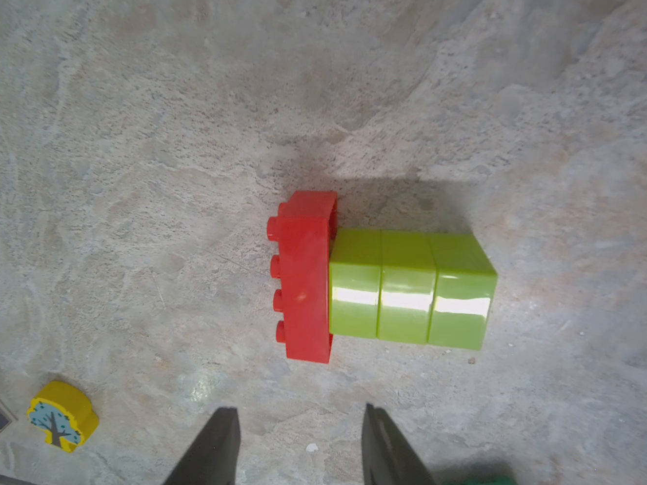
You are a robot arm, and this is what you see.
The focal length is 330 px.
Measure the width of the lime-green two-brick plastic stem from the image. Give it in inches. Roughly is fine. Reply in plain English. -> Side to side, the width of the lime-green two-brick plastic stem is about 2 inches.
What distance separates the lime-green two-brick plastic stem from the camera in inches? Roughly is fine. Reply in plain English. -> The lime-green two-brick plastic stem lies at roughly 4 inches from the camera.
